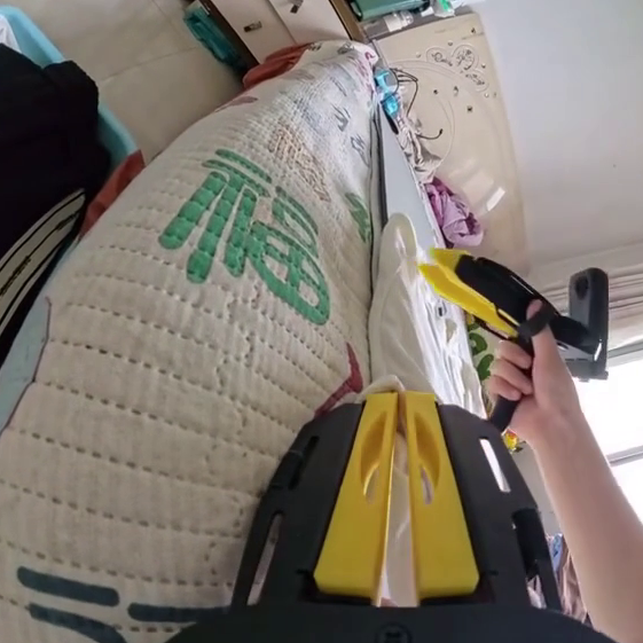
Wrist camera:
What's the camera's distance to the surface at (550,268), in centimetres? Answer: 298 cm
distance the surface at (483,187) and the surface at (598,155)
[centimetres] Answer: 120 cm
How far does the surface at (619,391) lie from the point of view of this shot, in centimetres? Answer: 211 cm
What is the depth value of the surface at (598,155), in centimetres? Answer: 203 cm
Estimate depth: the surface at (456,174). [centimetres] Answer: 247 cm
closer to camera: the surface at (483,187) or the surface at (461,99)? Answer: the surface at (461,99)
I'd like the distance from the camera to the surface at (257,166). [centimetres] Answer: 27 cm
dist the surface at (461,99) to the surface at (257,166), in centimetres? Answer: 258 cm
